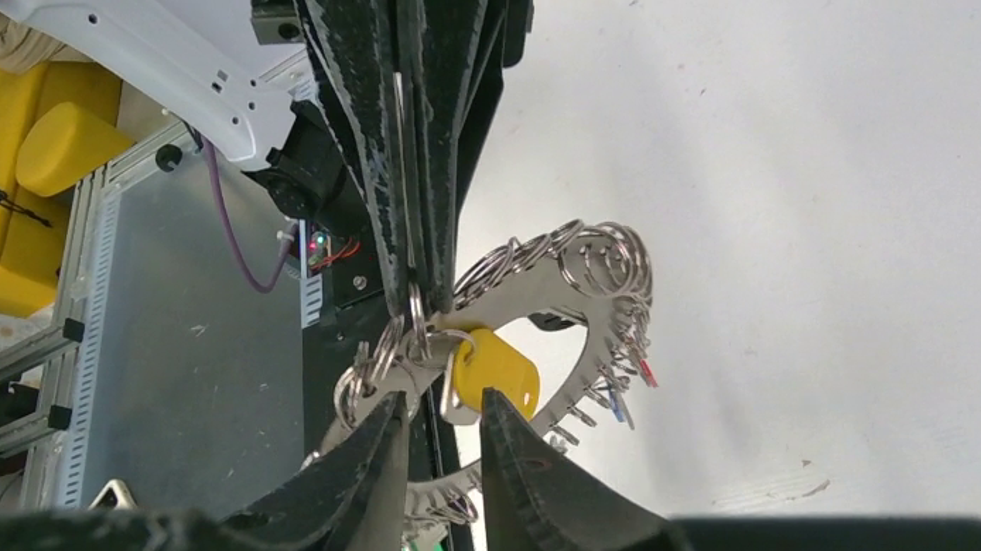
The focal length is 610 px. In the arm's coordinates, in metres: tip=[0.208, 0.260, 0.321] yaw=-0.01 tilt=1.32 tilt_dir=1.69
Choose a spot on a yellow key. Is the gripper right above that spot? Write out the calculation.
Yellow key: at (486, 368)
Going straight down, the gripper lands at: (670, 522)
Offset right in the image ≈ 0.006 m (measured in the arm's xy plane; from this camera angle, the point appears left of the landing spot)
Offset up in the image ≈ 0.013 m
Image right, in the arm's axes = (cos(yaw), sin(yaw)) = (cos(-0.01), sin(-0.01)) = (1.000, -0.010)
Image up, in the arm's axes = (-sin(yaw), cos(yaw)) = (0.010, 1.000)
Move = offset right * image right + offset up * image up = 0.006 * (1.000, -0.010) + 0.013 * (0.010, 1.000) = (0.006, 0.013) m
Target = tip + move = (0.208, 0.260) + (0.006, 0.013) = (0.214, 0.273) m
Distance to move = sqrt(0.006^2 + 0.013^2) = 0.014 m
Lined up (within 0.02 m)? 0.014 < 0.02, so yes
